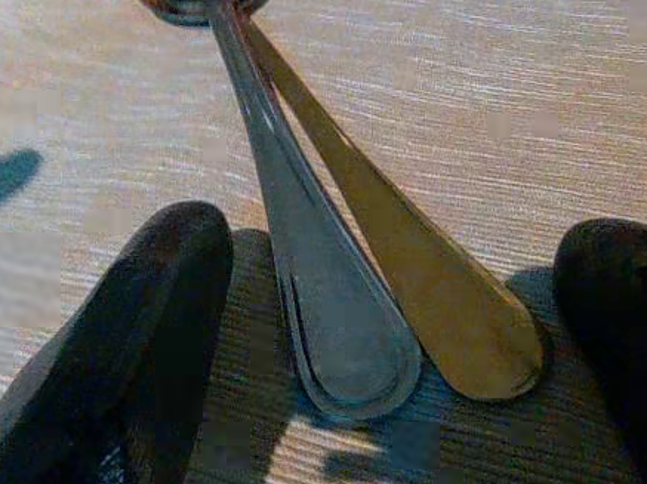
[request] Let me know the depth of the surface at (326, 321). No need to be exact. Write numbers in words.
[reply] One hundred four millimetres.
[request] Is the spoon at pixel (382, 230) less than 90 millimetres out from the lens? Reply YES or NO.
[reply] NO.
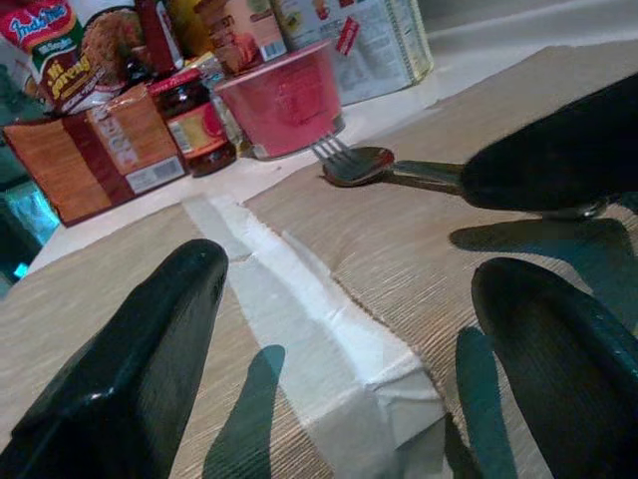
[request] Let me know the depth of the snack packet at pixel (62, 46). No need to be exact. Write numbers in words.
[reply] Four hundred twenty-five millimetres.
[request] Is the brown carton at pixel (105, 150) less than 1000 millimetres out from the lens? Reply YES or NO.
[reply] YES.
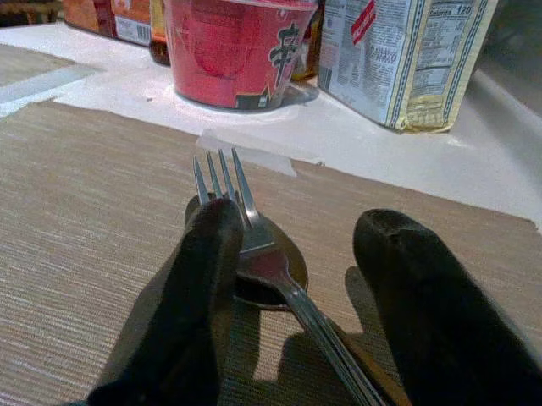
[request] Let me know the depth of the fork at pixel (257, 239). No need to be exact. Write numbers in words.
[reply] One hundred forty-two millimetres.
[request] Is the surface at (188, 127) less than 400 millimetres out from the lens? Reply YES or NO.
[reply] YES.
